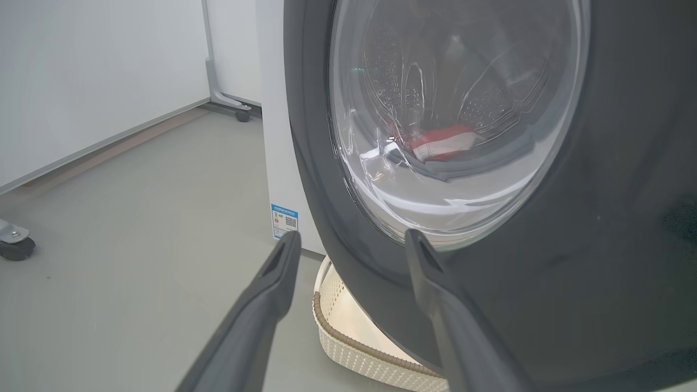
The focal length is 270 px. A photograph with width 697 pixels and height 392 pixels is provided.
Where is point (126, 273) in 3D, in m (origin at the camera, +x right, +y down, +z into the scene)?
(-0.405, 0.154, 0.468)

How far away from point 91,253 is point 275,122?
44.9cm

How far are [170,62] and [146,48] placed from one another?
2.99 inches

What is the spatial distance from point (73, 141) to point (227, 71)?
0.475m

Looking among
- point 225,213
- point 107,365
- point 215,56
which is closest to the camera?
point 107,365

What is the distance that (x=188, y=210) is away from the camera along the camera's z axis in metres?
0.599

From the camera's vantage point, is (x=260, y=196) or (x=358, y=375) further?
(x=260, y=196)

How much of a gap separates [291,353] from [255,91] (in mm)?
803

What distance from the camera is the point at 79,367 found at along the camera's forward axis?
35.0 centimetres

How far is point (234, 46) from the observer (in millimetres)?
841

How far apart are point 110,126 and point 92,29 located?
0.801 feet

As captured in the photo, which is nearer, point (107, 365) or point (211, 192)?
point (107, 365)

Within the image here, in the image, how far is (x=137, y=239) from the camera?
0.526m

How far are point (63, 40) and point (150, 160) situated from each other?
32.4 cm

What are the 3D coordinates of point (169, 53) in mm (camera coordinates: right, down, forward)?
(-536, -404, 774)

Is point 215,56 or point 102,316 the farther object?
point 215,56

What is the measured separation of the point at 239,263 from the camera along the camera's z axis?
519 mm

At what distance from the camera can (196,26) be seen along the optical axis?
810mm

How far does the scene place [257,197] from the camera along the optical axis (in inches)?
25.96

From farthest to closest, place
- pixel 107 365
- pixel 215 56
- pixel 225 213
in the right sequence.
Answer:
1. pixel 215 56
2. pixel 225 213
3. pixel 107 365

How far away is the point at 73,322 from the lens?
391 mm

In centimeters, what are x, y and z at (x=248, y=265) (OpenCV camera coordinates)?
(-19.8, 15.0, 52.0)

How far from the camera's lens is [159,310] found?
432mm
